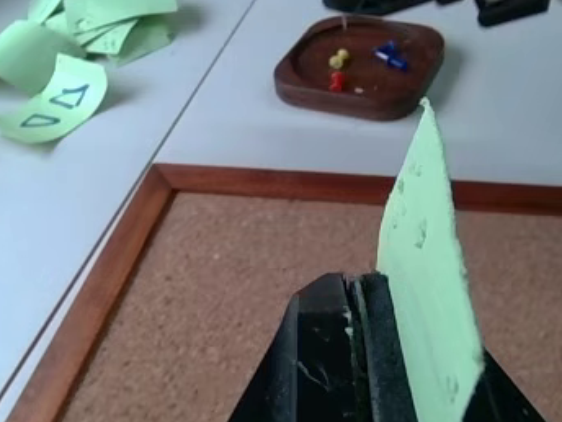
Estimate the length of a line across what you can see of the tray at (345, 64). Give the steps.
True span ≈ 9.2 cm
Opposite edges: (285, 56), (434, 78)
Span in pixels = √((434 - 285)² + (78 - 56)²) = 151 px
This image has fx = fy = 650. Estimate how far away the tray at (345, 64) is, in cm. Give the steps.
Depth = focal length × true span / span in pixels = 650 × 9.2 / 151 = 39.6 cm
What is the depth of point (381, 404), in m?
0.067
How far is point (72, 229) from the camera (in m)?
0.319
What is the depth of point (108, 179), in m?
0.351
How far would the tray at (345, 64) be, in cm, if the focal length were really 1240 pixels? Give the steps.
Depth = focal length × true span / span in pixels = 1240 × 9.2 / 151 = 75.5 cm
